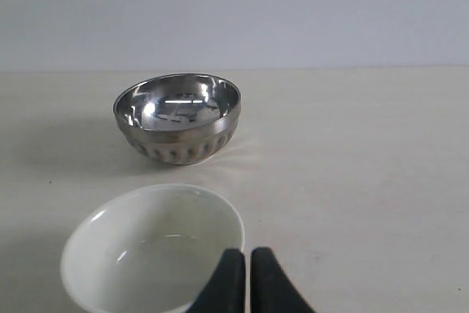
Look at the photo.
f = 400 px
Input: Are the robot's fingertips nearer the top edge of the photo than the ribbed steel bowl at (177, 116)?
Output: no
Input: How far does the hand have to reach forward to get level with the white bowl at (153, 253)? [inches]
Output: 7.7
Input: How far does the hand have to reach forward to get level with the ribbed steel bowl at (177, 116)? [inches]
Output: 14.2
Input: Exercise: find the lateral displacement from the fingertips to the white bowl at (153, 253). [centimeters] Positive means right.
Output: -8.0
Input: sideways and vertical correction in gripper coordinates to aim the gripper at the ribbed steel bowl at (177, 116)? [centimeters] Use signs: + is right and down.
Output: (-8.1, 3.5)
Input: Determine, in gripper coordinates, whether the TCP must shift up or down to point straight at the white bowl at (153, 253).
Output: down
